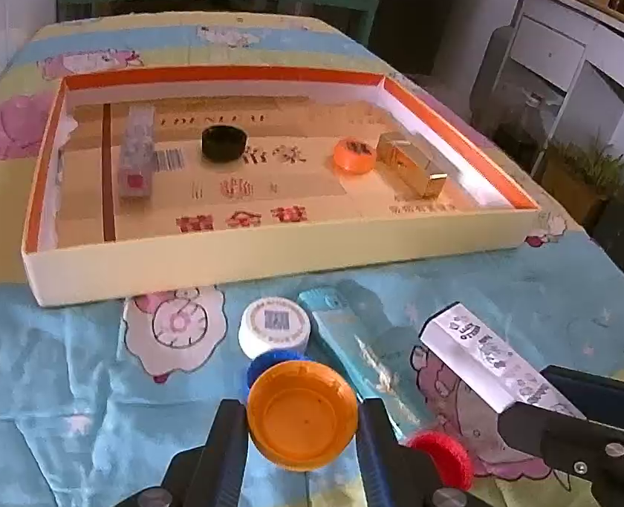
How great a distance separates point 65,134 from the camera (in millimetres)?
290

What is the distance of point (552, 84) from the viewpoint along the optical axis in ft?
4.359

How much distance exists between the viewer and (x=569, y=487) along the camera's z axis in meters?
0.161

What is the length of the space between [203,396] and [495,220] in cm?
19.8

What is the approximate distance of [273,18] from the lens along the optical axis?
2.331 ft

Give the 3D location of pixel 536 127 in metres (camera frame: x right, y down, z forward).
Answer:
(0.816, -0.475, 1.479)

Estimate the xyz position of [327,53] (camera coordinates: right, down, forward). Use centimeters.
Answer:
(2.2, -27.1, 57.6)

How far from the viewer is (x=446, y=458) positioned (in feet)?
0.511

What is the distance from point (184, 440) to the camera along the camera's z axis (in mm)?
152

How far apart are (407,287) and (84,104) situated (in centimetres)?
29.5

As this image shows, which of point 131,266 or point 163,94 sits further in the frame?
point 163,94

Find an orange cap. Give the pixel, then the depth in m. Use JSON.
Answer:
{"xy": [301, 414], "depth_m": 0.119}

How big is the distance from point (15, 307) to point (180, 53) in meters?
0.399

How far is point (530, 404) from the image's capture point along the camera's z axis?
0.498ft

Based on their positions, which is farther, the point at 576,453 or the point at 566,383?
the point at 566,383

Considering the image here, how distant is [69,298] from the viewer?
0.184 m

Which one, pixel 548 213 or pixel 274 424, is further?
pixel 548 213

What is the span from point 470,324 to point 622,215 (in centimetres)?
125.7
